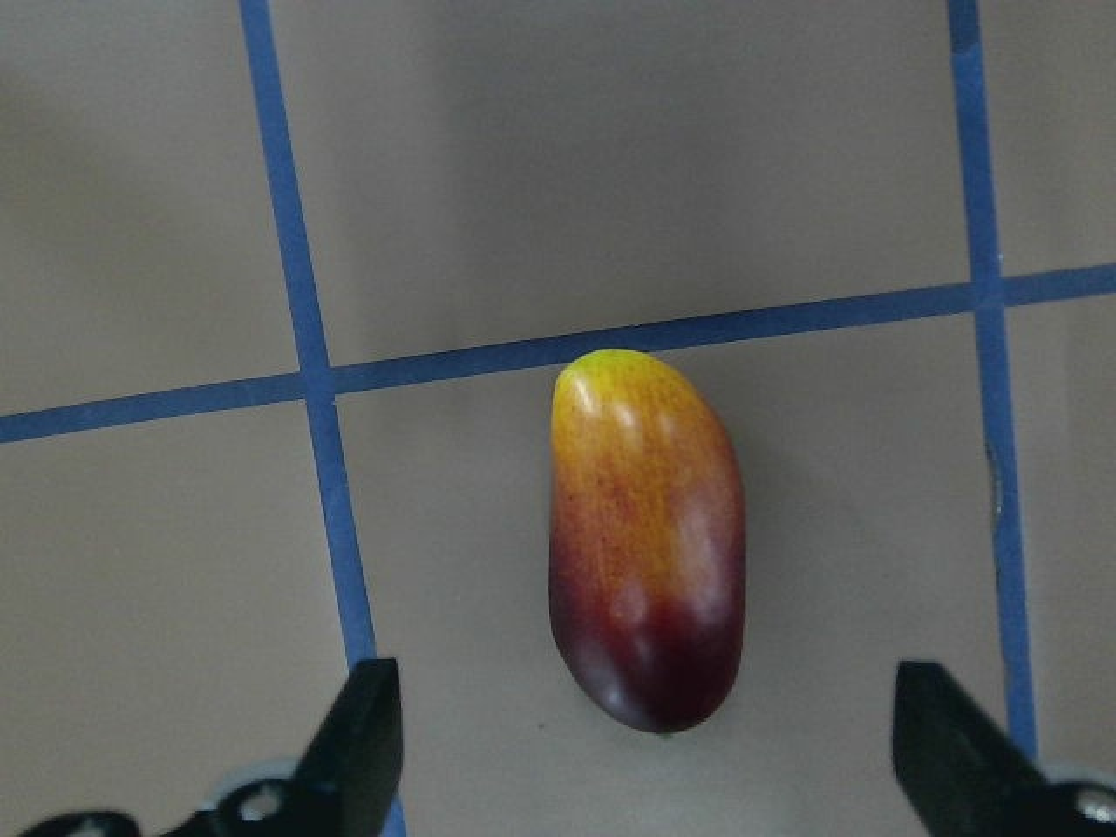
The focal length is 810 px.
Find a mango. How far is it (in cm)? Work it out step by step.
Location: (646, 585)
Endpoints: (646, 354), (646, 729)
Apparent size = 729 - 354 = 375 px
Physical size ~ 10.8 cm
Depth = focal length * physical size / apparent size = 810 * 10.8 / 375 = 23.3 cm
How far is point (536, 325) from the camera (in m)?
0.275
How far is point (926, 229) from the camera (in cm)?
26.9
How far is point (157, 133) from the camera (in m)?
0.272
